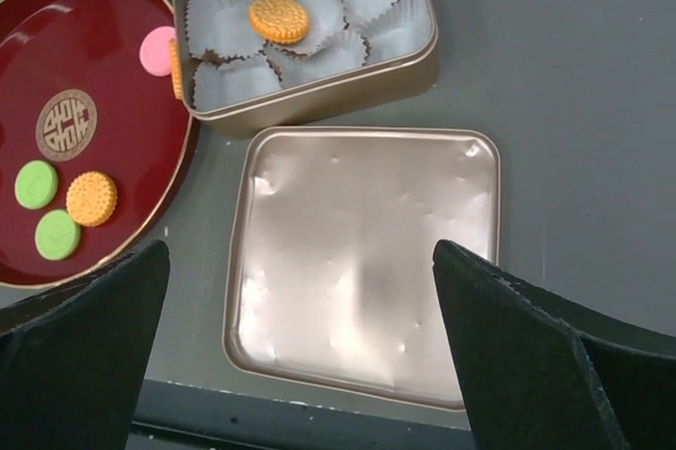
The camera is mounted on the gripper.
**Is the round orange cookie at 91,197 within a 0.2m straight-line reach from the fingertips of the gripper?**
No

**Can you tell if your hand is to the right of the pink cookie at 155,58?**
Yes

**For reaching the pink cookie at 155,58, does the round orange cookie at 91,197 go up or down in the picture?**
Up

